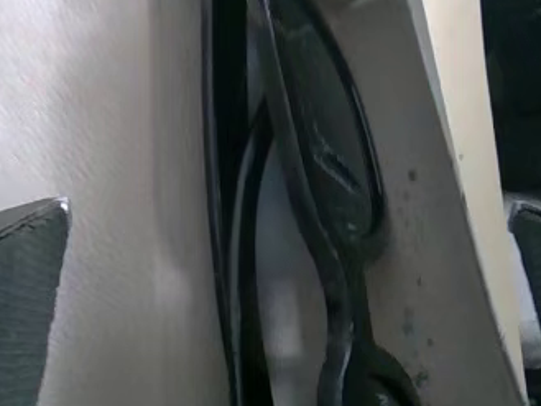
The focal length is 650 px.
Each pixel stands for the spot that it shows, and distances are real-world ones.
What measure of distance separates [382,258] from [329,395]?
3.1 centimetres

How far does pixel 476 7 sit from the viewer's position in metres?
0.20

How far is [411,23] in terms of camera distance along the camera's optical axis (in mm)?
125

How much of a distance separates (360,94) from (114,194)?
51 mm

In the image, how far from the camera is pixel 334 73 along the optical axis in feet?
0.40

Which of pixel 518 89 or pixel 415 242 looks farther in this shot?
pixel 518 89

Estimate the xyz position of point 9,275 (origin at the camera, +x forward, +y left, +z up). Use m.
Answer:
(0.076, 0.031, -0.009)

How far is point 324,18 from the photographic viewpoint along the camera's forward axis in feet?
0.41

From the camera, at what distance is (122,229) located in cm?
11.4

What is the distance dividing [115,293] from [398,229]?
52 mm

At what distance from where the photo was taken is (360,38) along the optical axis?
0.13 m

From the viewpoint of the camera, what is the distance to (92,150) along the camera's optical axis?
4.56 inches

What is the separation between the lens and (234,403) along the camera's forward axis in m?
0.11

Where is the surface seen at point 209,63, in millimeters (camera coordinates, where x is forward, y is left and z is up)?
(116, 11, 26)

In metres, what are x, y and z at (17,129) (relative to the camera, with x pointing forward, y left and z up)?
(0.109, 0.044, 0.013)

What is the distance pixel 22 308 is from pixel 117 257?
0.107 ft

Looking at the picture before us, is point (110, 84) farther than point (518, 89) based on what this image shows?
No

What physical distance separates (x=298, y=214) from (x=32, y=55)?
58mm

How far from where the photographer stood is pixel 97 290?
109mm
